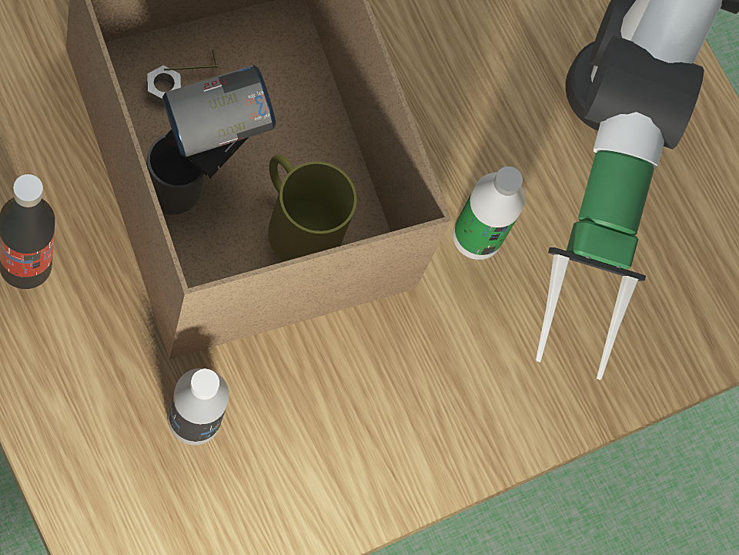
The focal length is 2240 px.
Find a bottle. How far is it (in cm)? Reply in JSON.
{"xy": [26, 235], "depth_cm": 238.5}
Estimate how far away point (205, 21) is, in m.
2.672
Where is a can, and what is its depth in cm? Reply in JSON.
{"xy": [219, 110], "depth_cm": 242.6}
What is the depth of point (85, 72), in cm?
254.5
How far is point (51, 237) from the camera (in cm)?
242.7
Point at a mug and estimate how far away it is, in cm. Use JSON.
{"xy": [309, 208], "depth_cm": 260.7}
